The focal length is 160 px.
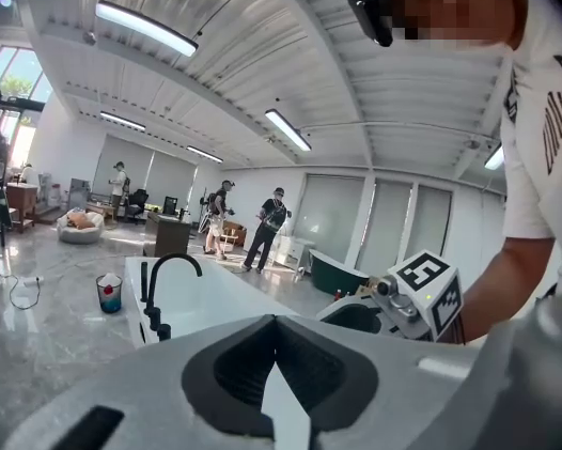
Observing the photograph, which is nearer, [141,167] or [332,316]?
[332,316]

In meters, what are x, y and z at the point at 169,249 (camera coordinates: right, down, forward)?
(-1.527, 0.320, 1.915)

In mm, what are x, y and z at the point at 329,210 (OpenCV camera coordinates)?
(1197, -376, 3907)

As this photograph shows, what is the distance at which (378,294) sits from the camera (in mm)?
181

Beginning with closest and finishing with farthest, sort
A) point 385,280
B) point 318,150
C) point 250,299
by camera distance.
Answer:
point 385,280, point 250,299, point 318,150

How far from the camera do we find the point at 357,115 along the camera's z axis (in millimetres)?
1887

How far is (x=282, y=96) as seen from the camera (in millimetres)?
2130

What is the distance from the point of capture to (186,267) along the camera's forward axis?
3.923ft

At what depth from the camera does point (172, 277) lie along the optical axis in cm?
108.2

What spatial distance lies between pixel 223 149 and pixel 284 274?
13.345 ft

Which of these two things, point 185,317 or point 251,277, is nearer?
point 185,317

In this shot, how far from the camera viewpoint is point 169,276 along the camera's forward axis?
1059 mm

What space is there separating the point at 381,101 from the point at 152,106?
430.9cm

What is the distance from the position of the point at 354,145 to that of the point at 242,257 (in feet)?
11.719

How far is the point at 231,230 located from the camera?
427.1 centimetres

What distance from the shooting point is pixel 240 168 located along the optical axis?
213.70 inches

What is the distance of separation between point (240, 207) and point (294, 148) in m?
2.565

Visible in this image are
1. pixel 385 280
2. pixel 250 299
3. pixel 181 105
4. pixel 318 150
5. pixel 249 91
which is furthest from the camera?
pixel 318 150

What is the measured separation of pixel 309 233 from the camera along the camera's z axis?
4129 mm

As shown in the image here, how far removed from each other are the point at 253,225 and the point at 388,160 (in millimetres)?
3884

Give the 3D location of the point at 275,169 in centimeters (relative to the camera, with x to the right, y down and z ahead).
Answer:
(-16.8, -166.6, 472.1)

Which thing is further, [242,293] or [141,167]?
[141,167]

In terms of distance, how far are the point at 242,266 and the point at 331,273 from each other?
1.824 metres
